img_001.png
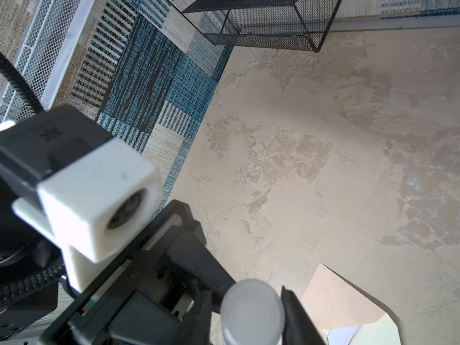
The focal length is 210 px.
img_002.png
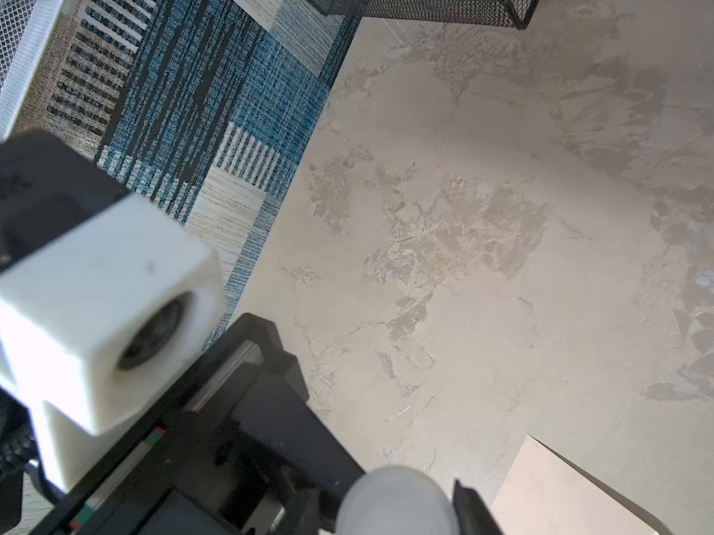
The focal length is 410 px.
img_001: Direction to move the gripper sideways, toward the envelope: right.
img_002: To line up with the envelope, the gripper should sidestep right.
